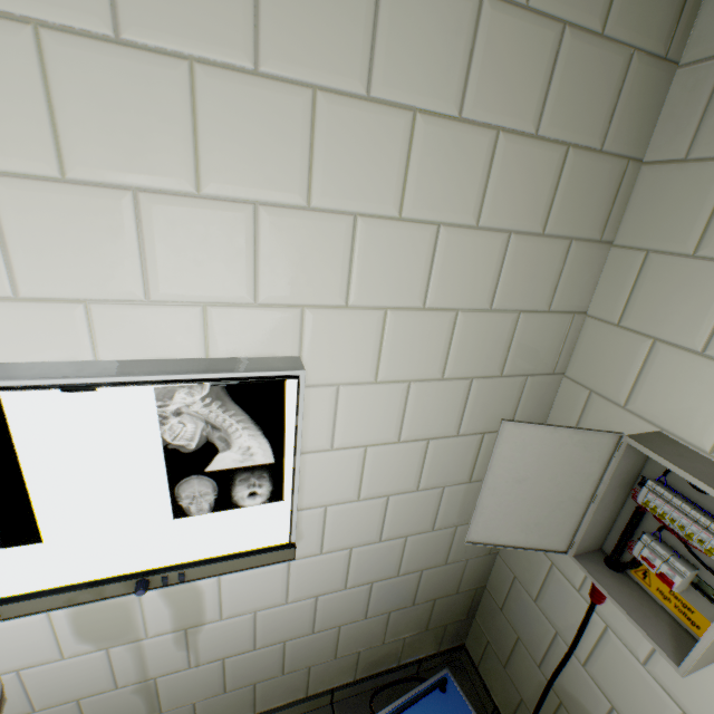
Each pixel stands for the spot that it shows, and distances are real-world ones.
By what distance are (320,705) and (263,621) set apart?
2.68 feet

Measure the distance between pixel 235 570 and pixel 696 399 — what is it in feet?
4.82

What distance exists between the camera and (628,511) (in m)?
1.18

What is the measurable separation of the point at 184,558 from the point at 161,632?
1.63ft

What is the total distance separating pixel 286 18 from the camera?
28.7 inches

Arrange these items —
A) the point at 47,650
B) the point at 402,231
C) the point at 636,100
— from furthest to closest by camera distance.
the point at 47,650 → the point at 636,100 → the point at 402,231

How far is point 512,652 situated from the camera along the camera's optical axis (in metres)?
1.72

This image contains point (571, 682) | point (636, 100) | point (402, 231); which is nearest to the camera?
point (402, 231)

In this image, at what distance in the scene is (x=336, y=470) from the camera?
1.25 meters

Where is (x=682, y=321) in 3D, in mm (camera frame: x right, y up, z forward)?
(951, 103, 1044)

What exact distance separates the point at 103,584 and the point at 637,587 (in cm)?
162

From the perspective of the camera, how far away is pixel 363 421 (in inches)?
47.4

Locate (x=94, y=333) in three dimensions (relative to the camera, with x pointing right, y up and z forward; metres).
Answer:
(-0.62, 0.06, 0.85)

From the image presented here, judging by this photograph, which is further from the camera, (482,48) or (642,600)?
(642,600)

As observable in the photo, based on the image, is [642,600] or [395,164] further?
[642,600]

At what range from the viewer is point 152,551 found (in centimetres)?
103

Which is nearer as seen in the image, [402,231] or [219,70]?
[219,70]

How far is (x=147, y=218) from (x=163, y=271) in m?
0.12

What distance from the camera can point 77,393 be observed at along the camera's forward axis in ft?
2.61

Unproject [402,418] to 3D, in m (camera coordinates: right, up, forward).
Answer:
(0.16, -0.22, 1.25)

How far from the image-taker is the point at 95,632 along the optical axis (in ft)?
3.96

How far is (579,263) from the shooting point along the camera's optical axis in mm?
1225

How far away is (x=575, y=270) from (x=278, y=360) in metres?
1.05
